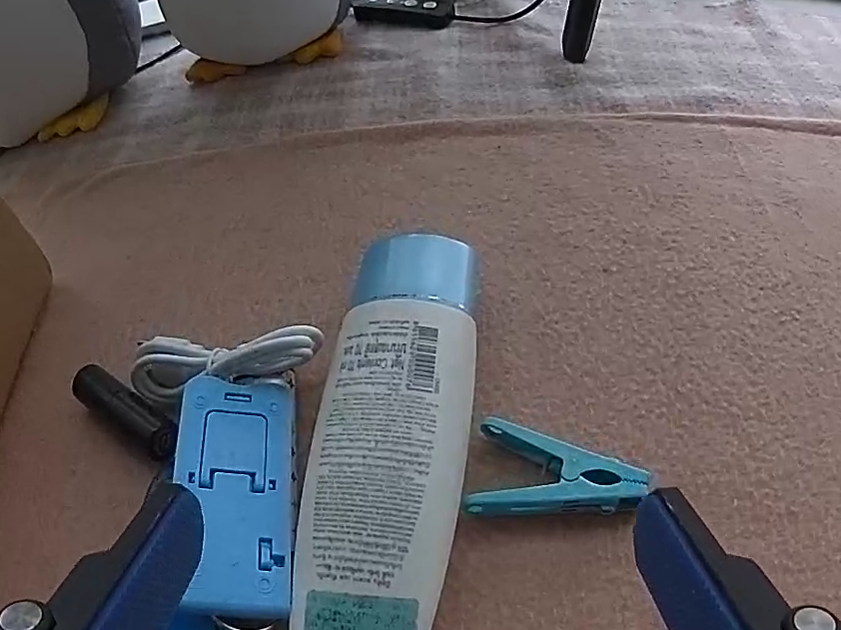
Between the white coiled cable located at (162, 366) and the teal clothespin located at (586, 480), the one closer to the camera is the teal clothespin.
